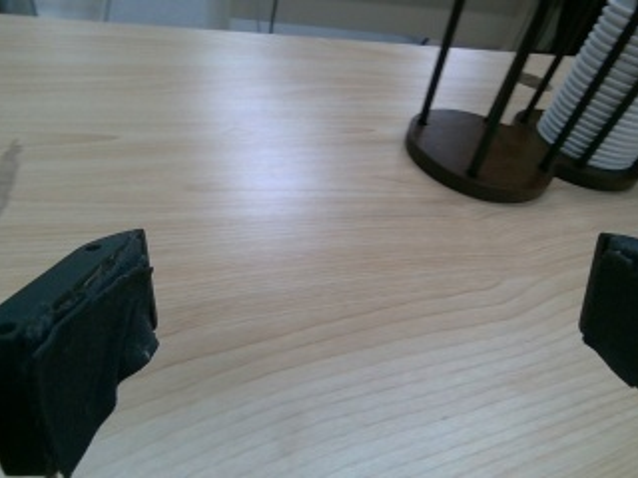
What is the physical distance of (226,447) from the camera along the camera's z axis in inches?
5.67

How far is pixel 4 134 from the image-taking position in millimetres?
244

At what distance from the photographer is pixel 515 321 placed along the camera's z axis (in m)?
0.21

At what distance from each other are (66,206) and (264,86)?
7.47 inches

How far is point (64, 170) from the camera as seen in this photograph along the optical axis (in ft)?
0.76

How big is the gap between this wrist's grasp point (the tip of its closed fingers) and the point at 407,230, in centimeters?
14.0

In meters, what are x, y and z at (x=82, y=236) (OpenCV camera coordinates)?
(-0.109, -0.001, 0.201)

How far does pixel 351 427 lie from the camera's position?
0.513ft

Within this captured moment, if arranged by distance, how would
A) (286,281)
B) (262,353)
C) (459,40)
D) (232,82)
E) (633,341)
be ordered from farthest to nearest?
(459,40)
(232,82)
(286,281)
(262,353)
(633,341)

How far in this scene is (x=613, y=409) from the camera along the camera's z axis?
0.592 ft

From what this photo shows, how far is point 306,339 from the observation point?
7.11 inches

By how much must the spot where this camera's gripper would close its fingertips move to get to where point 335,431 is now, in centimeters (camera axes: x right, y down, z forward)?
(-0.5, 6.7, 4.3)

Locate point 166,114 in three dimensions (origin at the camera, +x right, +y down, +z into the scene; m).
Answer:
(-0.102, -0.083, 0.290)

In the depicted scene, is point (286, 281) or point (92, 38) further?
point (92, 38)

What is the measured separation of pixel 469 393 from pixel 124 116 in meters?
0.26

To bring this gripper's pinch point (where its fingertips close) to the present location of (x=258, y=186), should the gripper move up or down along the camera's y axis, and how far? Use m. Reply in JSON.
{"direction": "up", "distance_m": 0.033}

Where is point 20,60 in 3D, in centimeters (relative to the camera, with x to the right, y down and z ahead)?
(-21.4, -12.8, 31.0)

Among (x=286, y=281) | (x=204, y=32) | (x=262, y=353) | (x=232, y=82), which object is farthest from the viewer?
(x=204, y=32)

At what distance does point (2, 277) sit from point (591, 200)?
1.159ft

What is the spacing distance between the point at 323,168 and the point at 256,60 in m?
0.17

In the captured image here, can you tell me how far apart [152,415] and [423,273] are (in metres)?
0.14

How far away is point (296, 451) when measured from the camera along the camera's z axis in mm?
147

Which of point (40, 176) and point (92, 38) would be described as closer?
point (40, 176)

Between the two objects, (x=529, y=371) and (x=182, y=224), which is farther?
(x=182, y=224)

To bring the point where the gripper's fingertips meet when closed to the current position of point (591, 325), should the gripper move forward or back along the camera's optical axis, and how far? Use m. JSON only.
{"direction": "back", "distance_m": 0.024}

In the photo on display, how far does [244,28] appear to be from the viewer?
4.856 ft

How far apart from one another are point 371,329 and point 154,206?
0.415 feet
